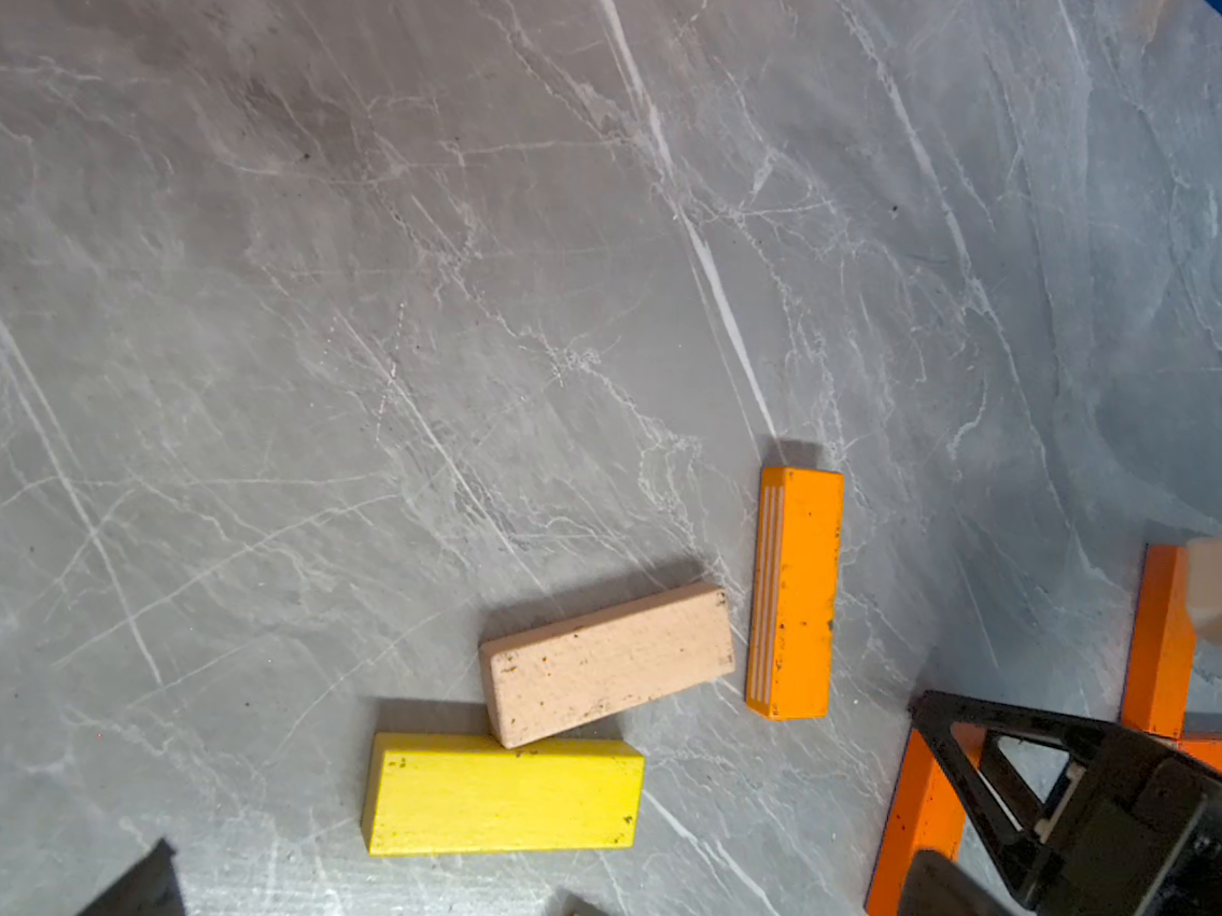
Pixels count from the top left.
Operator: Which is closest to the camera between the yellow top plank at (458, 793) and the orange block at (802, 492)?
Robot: The yellow top plank
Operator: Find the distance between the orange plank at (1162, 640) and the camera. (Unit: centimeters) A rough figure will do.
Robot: 36 centimetres
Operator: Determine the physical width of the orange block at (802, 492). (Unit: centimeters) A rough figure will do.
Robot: 3 centimetres
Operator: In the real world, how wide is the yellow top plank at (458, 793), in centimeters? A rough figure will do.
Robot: 3 centimetres
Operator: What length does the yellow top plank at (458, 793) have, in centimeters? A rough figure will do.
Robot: 9 centimetres
